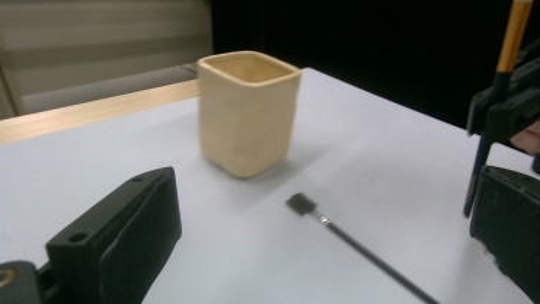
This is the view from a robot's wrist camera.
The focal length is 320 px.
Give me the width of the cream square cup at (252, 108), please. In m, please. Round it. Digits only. 0.10
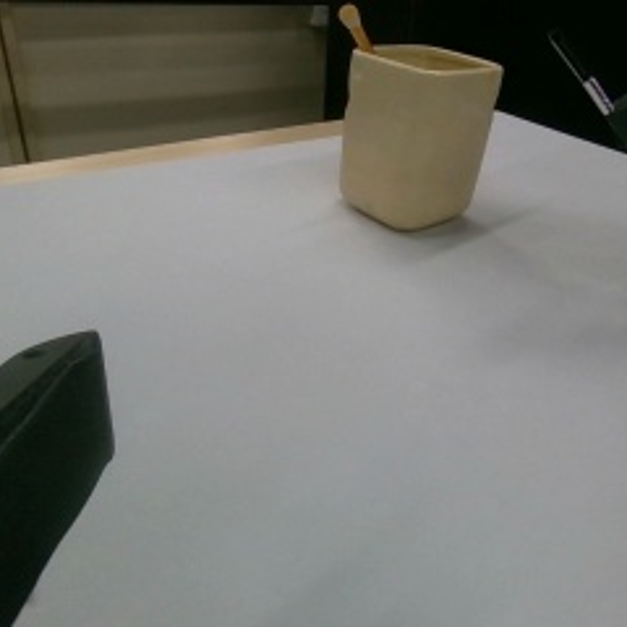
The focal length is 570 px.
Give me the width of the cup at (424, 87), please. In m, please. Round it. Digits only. 0.10
